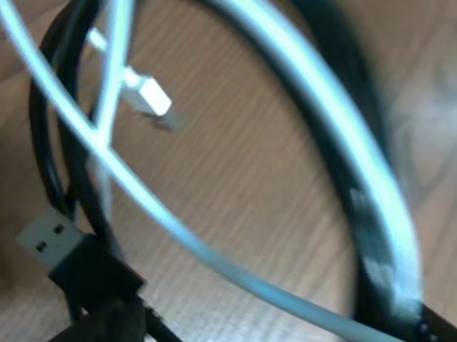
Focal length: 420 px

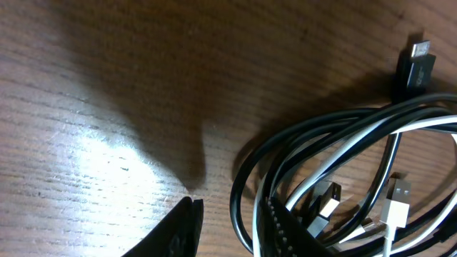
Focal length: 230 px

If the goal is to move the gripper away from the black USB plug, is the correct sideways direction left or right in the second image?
left
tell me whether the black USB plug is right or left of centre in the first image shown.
left
